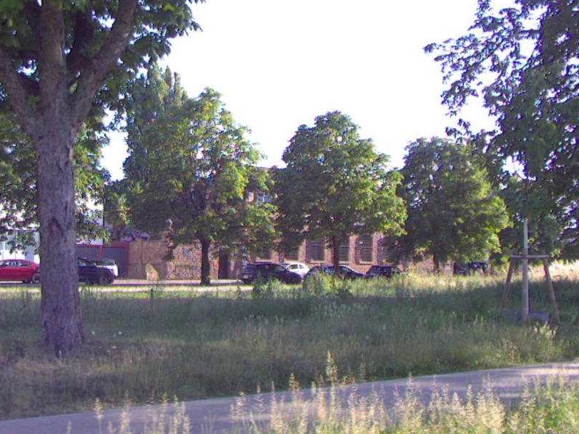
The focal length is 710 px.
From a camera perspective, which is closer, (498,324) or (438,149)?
(498,324)

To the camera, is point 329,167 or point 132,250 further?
point 132,250

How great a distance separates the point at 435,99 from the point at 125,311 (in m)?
14.5

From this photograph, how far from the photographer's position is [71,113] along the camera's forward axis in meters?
8.41

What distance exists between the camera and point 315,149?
161 ft

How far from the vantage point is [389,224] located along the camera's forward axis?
47112 mm

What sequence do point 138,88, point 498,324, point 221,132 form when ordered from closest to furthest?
point 498,324 < point 138,88 < point 221,132

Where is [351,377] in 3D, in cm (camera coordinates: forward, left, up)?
(807, -65, -170)

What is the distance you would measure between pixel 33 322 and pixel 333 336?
171 inches

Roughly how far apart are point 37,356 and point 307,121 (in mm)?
39686

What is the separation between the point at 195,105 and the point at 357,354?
3134 cm

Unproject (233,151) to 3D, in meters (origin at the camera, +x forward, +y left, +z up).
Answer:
(39.39, 3.10, 3.43)

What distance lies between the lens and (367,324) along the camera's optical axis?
430 inches

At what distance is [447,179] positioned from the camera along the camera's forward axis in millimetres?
54054

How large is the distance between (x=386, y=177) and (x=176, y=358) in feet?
126

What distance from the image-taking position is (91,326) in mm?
9152

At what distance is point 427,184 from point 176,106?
23.0 metres

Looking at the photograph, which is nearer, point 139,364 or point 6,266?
point 139,364

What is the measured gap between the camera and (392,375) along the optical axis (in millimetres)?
8384

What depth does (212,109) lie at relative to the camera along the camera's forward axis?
3891 centimetres

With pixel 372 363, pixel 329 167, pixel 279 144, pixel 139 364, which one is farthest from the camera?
pixel 279 144

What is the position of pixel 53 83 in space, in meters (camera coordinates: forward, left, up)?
(8.22, 2.80, 1.54)

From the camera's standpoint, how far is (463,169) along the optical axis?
53.2 m
